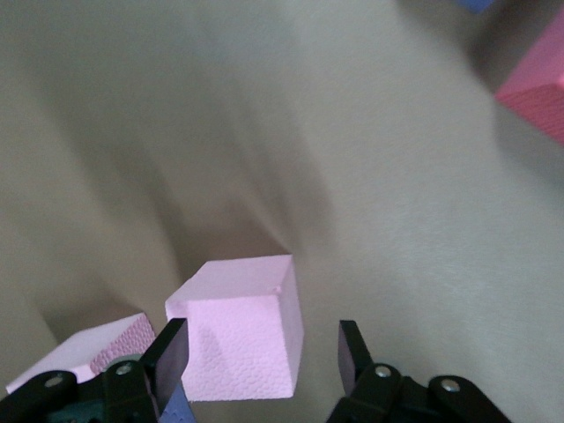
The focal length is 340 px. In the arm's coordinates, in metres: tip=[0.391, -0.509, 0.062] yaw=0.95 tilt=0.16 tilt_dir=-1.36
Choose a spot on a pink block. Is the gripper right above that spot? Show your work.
Pink block: at (240, 304)
Where the gripper would land: (264, 342)
Offset right in the picture ≈ -0.011 m
Offset up in the picture ≈ 0.019 m
Picture right, in the arm's axes = (cos(yaw), sin(yaw)) = (cos(0.95), sin(0.95)) = (0.582, 0.813)
Picture up, in the arm's axes = (-sin(yaw), cos(yaw)) = (-0.813, 0.582)
Move = offset right * picture right + offset up * picture up = -0.011 * (0.582, 0.813) + 0.019 * (-0.813, 0.582) = (-0.022, 0.002) m
New position = tip + move = (0.391, -0.509) + (-0.022, 0.002) = (0.369, -0.507) m
Length of the move = sqrt((-0.022)^2 + 0.002^2) = 0.022 m
Lined up (within 0.02 m)? 0.022 >= 0.02, so no
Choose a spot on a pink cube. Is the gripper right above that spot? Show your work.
Pink cube: at (533, 90)
Where the gripper would land: (264, 342)
Offset right in the picture ≈ 0.125 m
Offset up in the picture ≈ 0.116 m
Picture right, in the arm's axes = (cos(yaw), sin(yaw)) = (cos(0.95), sin(0.95)) = (0.582, 0.813)
Picture up, in the arm's axes = (-sin(yaw), cos(yaw)) = (-0.813, 0.582)
Move = offset right * picture right + offset up * picture up = 0.125 * (0.582, 0.813) + 0.116 * (-0.813, 0.582) = (-0.022, 0.169) m
New position = tip + move = (0.391, -0.509) + (-0.022, 0.169) = (0.369, -0.340) m
Length of the move = sqrt((-0.022)^2 + 0.169^2) = 0.170 m
Lined up (within 0.02 m)? 0.170 >= 0.02, so no
